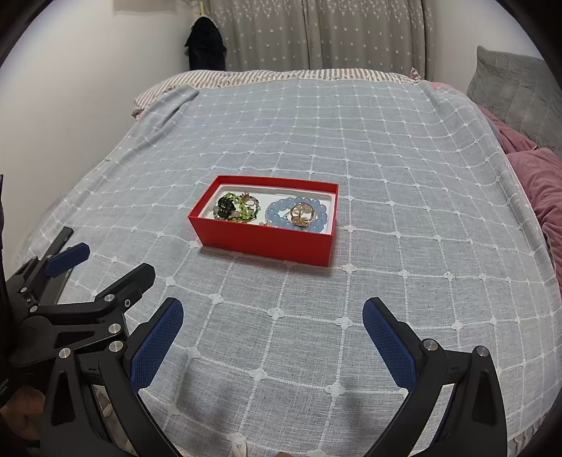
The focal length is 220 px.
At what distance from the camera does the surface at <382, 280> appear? 22.4 centimeters
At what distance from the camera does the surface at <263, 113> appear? 69.0 centimeters
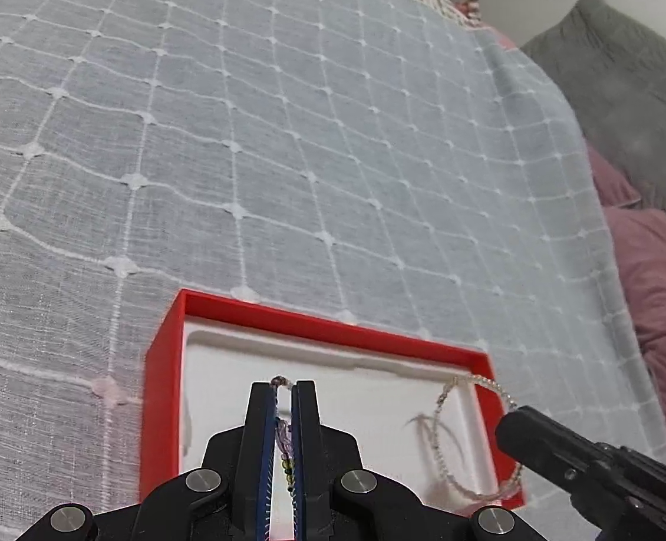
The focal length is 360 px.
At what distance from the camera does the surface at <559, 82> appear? 118.8 centimeters
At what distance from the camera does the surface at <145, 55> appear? 34.7 centimeters
